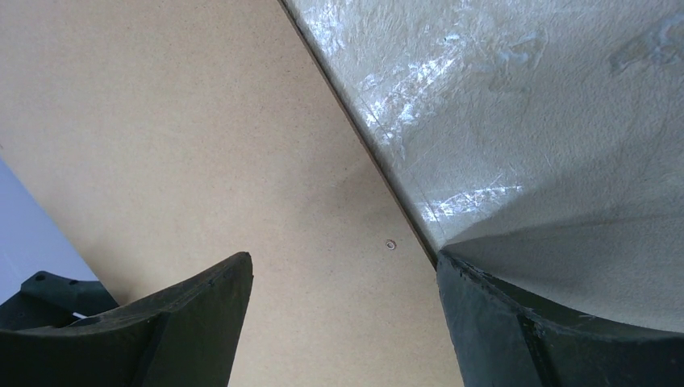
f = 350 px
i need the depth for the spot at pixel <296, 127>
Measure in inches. 6.2 in
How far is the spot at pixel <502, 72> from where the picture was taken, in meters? 0.100 m
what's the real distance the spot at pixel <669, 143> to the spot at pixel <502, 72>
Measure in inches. 1.7 in
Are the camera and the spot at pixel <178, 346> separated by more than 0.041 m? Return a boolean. True
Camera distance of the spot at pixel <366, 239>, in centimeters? 17.2 cm
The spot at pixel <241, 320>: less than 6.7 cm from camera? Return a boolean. False
